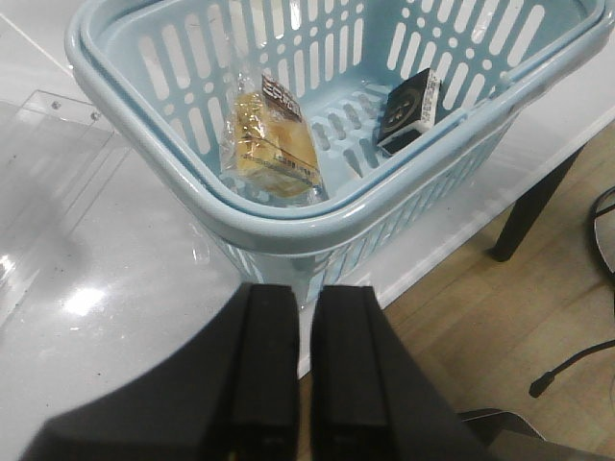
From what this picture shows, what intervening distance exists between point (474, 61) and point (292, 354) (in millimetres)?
393

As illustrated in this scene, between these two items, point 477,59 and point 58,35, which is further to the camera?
point 58,35

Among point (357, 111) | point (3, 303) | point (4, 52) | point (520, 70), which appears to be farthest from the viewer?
point (4, 52)

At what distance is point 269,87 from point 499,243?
1065 millimetres

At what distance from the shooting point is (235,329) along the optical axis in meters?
0.090

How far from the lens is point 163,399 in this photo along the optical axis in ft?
0.231

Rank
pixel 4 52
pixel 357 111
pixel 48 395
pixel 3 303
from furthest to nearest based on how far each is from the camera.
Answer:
1. pixel 4 52
2. pixel 357 111
3. pixel 3 303
4. pixel 48 395

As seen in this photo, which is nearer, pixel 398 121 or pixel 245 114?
pixel 245 114

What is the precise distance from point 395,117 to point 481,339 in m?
0.942

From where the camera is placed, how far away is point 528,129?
1.611ft

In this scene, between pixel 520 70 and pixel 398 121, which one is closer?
pixel 520 70

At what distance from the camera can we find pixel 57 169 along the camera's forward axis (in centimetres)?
45.7

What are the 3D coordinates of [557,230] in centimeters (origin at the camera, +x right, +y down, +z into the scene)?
(72.5, 6.3, 138.1)

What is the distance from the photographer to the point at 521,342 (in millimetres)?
1202

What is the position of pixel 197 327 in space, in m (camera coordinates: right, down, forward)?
(-0.087, 0.093, 0.371)

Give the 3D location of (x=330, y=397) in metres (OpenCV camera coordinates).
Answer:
(0.003, 0.030, 0.075)

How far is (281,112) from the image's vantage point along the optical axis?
0.385 m

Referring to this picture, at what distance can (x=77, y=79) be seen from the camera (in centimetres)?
27.2

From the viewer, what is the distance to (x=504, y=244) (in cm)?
125.6

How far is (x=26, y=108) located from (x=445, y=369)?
1.050 meters

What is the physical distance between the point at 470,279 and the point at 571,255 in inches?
11.99

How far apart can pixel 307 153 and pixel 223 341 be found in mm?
325

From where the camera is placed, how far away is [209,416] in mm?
66
